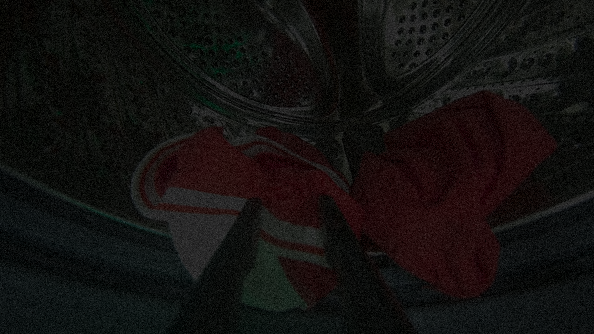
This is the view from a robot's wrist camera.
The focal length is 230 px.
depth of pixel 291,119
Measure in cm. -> Approximately 34.9 cm.
